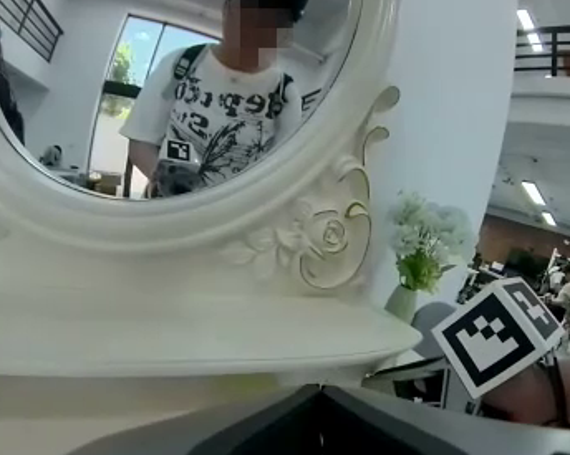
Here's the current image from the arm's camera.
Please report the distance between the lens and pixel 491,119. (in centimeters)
about 56.9 centimeters
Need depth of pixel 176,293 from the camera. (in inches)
about 10.4 inches
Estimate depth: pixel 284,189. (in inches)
about 11.0 inches
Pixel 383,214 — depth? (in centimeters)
about 40.9 centimeters
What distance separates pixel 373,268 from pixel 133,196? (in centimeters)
about 35.5 centimeters
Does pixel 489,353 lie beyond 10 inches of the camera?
nope
